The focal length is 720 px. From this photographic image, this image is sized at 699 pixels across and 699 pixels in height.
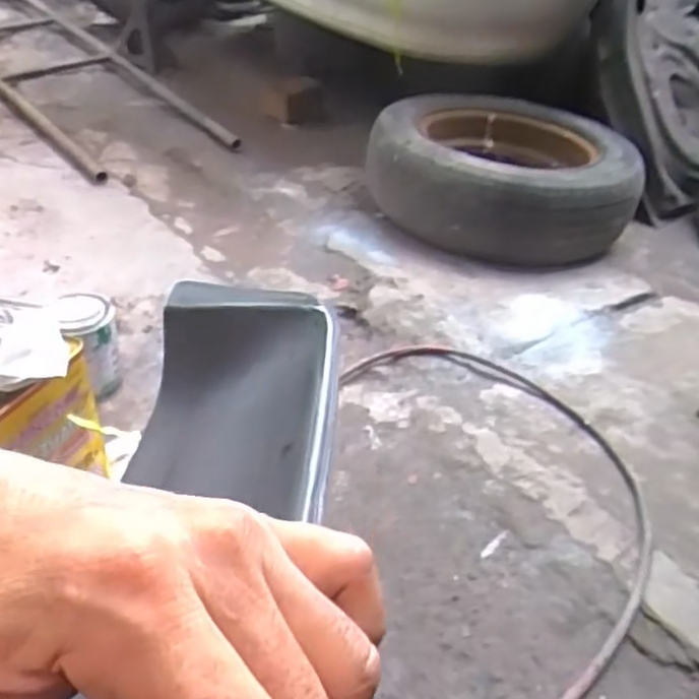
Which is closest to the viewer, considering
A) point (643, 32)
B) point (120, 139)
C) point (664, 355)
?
point (664, 355)

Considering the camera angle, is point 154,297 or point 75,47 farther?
point 75,47

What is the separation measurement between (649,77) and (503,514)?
1.20m

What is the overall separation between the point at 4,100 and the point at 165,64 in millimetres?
493

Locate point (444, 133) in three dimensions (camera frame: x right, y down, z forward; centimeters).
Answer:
(22.6, -51.3, 171.1)

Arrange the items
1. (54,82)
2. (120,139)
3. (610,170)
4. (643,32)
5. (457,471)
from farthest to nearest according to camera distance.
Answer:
(54,82) → (120,139) → (643,32) → (610,170) → (457,471)

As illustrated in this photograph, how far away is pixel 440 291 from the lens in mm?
1302

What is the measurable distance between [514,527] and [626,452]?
0.748ft

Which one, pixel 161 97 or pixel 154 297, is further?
pixel 161 97

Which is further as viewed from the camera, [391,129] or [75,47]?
[75,47]

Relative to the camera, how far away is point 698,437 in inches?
41.89

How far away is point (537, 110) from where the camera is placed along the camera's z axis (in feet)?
5.69

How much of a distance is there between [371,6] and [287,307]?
58.83 inches

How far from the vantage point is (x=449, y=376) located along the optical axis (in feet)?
3.71

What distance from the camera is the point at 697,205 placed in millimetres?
1738

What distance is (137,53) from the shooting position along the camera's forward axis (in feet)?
7.30

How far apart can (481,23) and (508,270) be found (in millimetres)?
628

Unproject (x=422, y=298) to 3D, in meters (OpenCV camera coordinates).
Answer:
(0.127, -0.089, 1.255)

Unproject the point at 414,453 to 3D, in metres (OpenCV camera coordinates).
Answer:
(0.090, 0.145, 1.006)

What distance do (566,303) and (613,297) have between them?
0.10 metres

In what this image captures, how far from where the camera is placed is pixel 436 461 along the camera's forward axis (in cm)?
99.4

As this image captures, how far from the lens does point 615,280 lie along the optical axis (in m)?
1.42

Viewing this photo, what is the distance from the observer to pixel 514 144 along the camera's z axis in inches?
68.04
